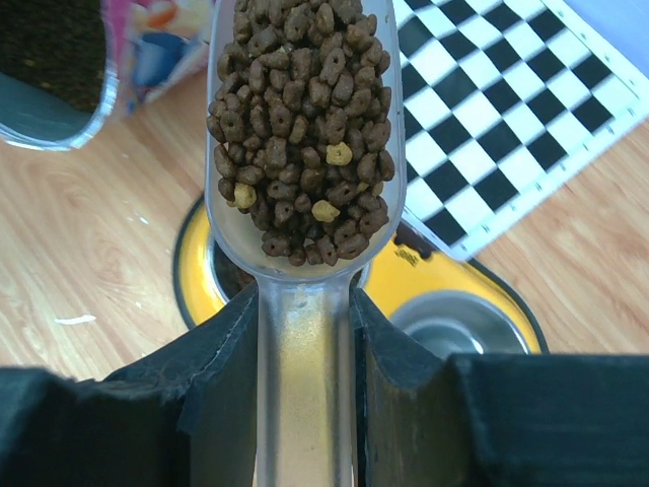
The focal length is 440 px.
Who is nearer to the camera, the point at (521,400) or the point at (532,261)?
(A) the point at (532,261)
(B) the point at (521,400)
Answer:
(B)
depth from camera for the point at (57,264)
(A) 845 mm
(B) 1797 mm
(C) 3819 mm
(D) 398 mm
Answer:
(D)
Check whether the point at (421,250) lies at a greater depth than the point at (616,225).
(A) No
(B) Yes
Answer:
(A)
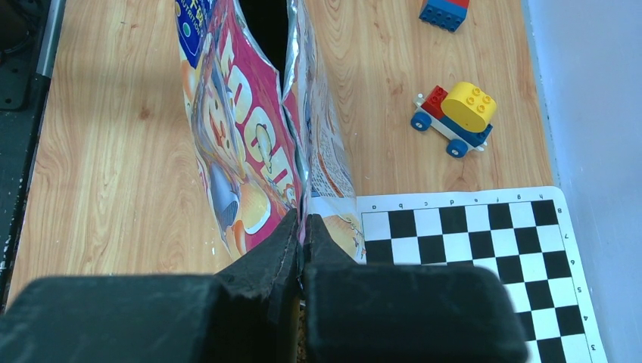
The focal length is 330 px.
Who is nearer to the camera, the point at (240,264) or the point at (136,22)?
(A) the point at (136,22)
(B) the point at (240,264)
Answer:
(B)
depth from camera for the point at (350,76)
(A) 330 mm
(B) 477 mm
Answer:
(B)
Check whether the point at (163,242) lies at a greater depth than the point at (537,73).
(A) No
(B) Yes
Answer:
(A)
